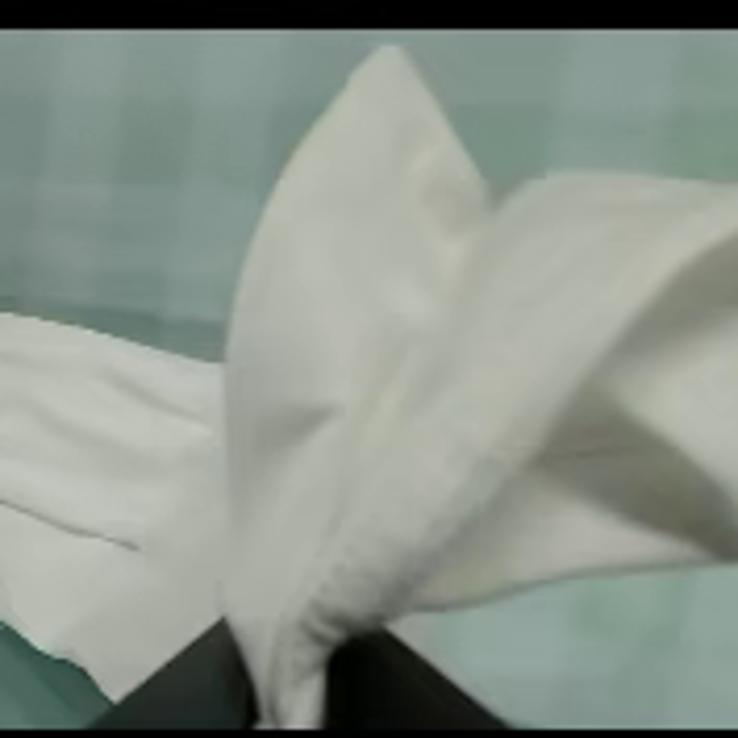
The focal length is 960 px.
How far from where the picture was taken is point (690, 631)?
1.123 ft

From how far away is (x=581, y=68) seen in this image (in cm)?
36.6

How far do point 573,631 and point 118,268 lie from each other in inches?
9.83

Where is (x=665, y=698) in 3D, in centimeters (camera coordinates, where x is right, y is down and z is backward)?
(10.5, 11.7, -34.3)

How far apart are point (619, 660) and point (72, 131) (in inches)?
12.97

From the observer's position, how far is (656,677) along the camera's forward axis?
34.4cm

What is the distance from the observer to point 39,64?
454 mm

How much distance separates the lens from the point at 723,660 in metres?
0.34

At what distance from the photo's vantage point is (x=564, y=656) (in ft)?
1.16

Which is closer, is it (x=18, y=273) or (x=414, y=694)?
(x=414, y=694)

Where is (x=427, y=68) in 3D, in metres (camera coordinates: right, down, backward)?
(0.022, -0.118, -0.389)

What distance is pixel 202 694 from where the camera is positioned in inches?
5.44

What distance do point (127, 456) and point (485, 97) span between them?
0.651 feet

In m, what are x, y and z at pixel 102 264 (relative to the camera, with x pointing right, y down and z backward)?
(-0.123, -0.048, -0.436)

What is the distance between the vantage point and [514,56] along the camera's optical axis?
1.233 feet

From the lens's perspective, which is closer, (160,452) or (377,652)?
(377,652)

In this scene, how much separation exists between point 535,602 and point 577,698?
0.04 metres

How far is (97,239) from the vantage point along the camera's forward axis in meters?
0.44

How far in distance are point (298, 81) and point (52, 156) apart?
12.8 centimetres

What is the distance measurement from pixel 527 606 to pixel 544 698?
0.03m
